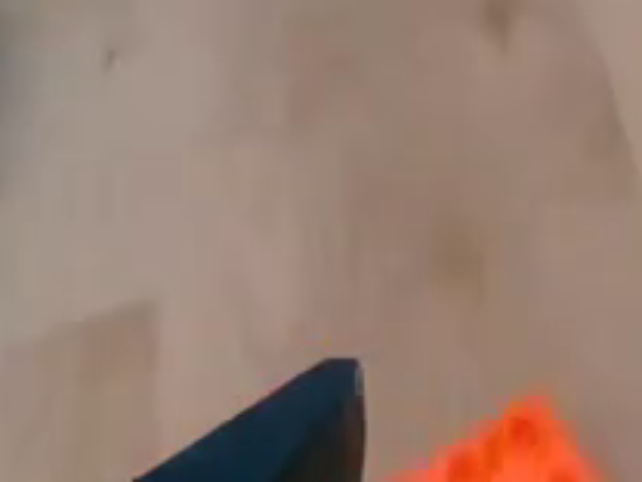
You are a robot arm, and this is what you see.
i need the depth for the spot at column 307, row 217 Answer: approx. 11.3 in
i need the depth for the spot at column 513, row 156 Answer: approx. 10.7 in
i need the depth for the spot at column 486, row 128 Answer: approx. 11.0 in
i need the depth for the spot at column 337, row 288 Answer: approx. 10.7 in
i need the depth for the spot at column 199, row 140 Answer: approx. 12.3 in
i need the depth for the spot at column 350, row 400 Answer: approx. 3.9 in
